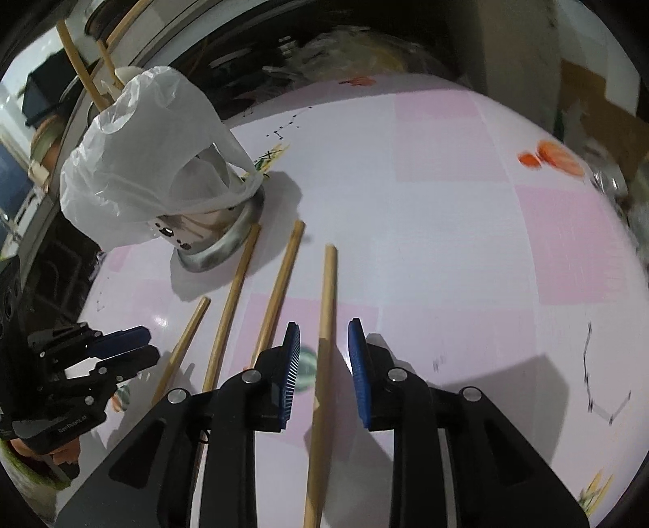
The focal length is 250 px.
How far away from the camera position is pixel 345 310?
15.3 centimetres

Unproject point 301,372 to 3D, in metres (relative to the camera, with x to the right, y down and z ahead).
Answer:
(-0.012, 0.064, 0.143)

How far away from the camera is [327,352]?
141mm

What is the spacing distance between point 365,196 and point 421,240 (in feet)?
0.20

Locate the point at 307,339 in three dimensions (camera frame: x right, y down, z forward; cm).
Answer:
(-0.9, 4.5, 15.3)

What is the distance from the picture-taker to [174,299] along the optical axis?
0.721ft

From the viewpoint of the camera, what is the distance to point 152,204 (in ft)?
0.44

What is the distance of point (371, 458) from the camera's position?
104 mm

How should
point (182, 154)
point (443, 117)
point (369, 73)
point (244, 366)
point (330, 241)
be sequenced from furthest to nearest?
point (369, 73), point (443, 117), point (330, 241), point (244, 366), point (182, 154)

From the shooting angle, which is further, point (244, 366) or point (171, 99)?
point (244, 366)

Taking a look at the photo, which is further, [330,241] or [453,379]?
[330,241]

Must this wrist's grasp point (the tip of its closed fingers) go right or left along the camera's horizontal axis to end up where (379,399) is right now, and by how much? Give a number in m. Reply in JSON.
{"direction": "right", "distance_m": 0.018}

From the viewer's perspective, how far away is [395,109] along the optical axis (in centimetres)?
24.0

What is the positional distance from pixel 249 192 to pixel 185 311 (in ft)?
0.40

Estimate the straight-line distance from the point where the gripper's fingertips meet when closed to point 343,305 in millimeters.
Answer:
32

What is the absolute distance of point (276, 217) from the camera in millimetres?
217

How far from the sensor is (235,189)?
18.3 centimetres

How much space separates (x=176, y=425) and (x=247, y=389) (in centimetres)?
2.7

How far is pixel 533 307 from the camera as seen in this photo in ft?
0.35

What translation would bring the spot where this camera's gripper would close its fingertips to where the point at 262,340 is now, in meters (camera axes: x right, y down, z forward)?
(-0.040, 0.012, 0.029)

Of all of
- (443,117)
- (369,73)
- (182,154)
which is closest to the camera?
(182,154)

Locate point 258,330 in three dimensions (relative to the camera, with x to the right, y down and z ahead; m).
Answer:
(-0.044, 0.044, 0.168)

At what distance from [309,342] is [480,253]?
0.405ft

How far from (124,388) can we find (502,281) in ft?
1.18

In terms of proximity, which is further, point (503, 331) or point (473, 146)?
point (473, 146)

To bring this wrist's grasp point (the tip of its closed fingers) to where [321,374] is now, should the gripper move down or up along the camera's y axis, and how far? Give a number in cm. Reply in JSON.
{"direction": "down", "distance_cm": 2.5}

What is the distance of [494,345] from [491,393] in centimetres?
2.7
